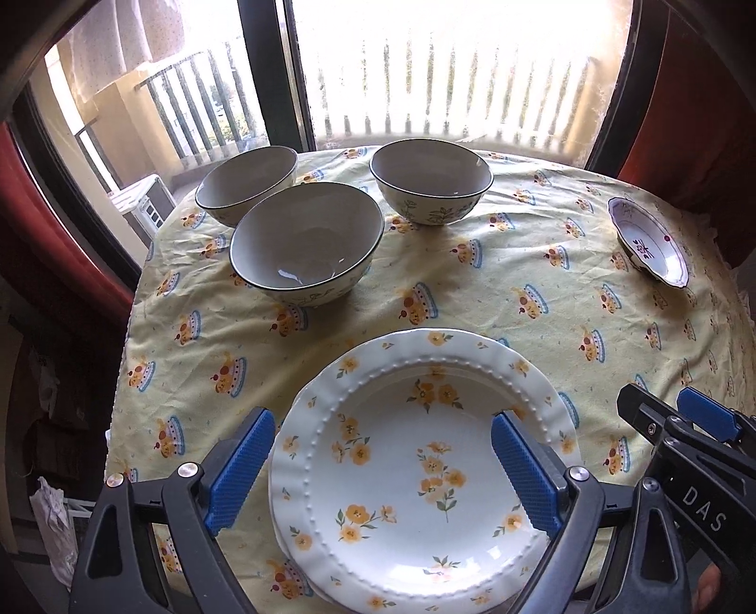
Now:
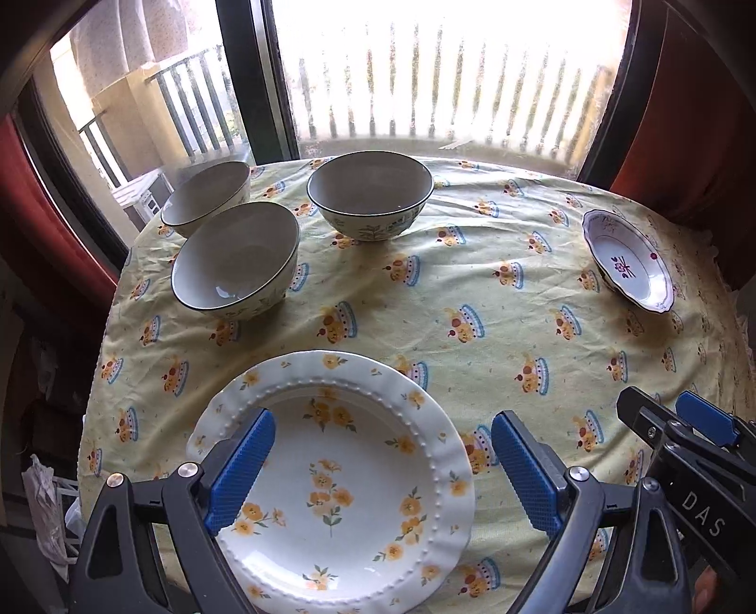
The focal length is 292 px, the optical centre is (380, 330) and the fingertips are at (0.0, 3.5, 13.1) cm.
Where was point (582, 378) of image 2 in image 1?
[628, 346]
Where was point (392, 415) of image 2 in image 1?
[502, 385]
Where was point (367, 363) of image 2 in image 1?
[472, 338]
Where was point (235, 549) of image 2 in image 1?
[346, 560]
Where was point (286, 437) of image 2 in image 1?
[388, 425]
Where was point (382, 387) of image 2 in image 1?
[490, 359]
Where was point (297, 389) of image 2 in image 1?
[403, 371]
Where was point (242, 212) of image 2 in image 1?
[304, 192]
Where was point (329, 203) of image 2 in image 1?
[402, 185]
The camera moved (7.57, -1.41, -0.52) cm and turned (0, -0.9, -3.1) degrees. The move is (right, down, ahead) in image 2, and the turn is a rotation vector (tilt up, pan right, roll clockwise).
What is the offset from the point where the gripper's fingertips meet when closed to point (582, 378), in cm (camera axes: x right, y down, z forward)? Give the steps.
In image 1: (628, 346)
Lens distortion: too large to triangulate
Depth: about 23.3 cm
Right of the camera: about 19.8 cm
Down from the camera: about 4.7 cm
Offset = (right, down, depth) - fingertips = (19.8, 4.7, 23.3) - (0.0, 3.5, 13.1) = (19.8, 1.2, 10.2) cm
Would closing now pinch that exact spot? no
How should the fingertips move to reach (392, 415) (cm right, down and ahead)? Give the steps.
In image 1: (502, 385)
Lens distortion: too large to triangulate
Depth: about 18.7 cm
Right of the camera: about 0.8 cm
Down from the camera: about 5.6 cm
Offset = (right, down, depth) - fingertips = (0.8, 5.6, 18.7) - (0.0, 3.5, 13.1) = (0.8, 2.1, 5.6) cm
Would closing now pinch that exact spot? no
